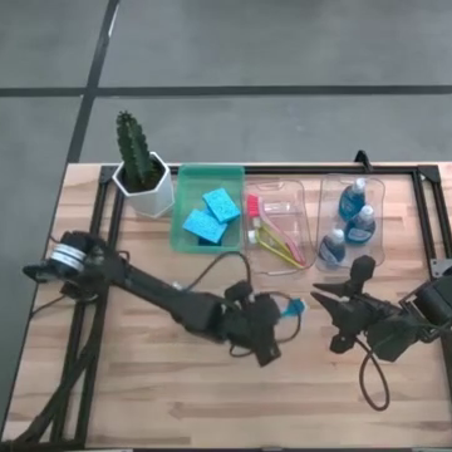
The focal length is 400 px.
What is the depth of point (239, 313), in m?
0.824
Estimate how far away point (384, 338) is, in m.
0.623
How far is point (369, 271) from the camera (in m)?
0.734
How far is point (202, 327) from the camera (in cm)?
72.2
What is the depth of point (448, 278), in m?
0.662
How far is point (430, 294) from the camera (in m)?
0.660
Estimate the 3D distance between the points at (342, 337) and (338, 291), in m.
0.091
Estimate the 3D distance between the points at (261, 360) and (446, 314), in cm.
37.8
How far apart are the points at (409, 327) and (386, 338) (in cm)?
4.1
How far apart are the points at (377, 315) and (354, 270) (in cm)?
8.7
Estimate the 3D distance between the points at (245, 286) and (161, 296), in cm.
23.5
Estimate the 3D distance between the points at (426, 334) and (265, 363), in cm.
33.5
